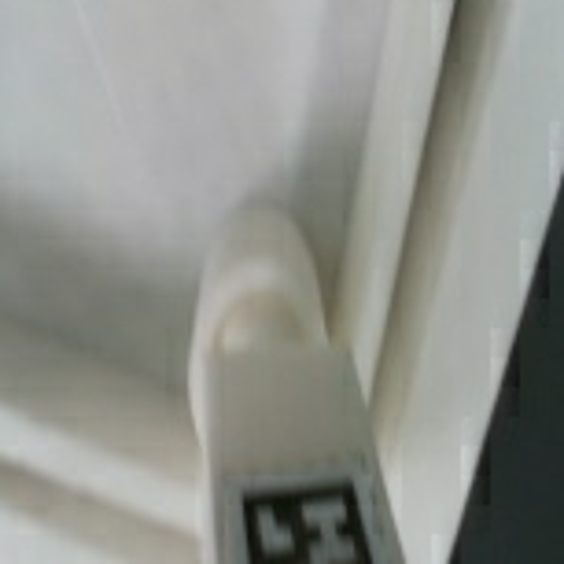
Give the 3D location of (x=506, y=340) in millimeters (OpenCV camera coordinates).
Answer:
(53, 8, 136)

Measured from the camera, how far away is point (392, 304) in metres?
0.140

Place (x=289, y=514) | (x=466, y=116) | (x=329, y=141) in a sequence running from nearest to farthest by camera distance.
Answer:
(x=289, y=514) → (x=466, y=116) → (x=329, y=141)

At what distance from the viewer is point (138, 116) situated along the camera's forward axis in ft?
0.480

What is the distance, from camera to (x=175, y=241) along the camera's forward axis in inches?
6.00

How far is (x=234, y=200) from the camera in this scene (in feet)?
0.497

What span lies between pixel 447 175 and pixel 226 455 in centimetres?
6.4

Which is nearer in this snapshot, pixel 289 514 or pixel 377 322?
pixel 289 514

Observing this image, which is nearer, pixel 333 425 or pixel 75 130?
pixel 333 425

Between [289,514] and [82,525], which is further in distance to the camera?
[82,525]

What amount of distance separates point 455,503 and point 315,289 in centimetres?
4.6

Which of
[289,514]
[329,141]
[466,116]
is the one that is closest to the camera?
[289,514]

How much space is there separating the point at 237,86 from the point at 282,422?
0.201 ft

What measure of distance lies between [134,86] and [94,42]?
11 millimetres

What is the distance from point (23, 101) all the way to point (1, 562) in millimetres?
62

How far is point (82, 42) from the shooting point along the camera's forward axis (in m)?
0.143

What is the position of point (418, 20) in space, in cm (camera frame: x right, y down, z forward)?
(3.1, -3.4, 13.6)

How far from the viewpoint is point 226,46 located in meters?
0.145

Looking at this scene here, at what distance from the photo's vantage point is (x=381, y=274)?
133mm

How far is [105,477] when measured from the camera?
0.136 meters

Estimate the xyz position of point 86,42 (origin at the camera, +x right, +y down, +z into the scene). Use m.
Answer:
(-0.047, -0.032, 0.143)

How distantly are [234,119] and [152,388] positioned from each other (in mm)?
46

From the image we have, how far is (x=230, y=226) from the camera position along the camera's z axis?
0.148m
